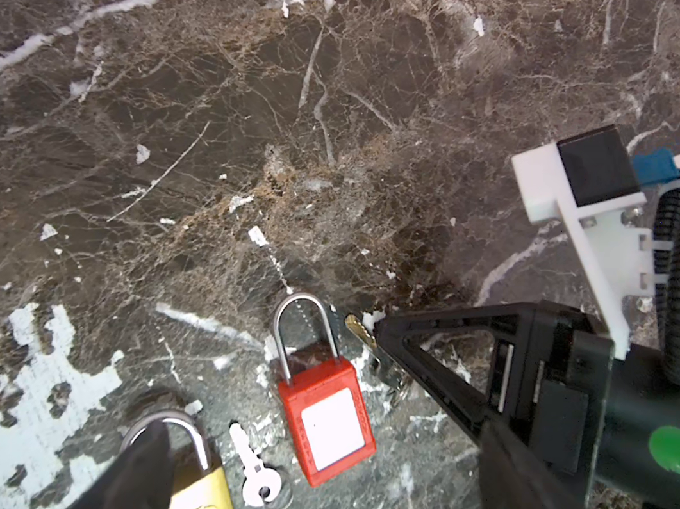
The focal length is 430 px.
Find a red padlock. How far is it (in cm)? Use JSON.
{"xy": [322, 397], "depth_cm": 21.5}
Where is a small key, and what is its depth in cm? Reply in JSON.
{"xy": [263, 482], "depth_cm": 22.2}
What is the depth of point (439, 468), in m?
0.259
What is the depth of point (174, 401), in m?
0.211
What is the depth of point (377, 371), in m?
0.248
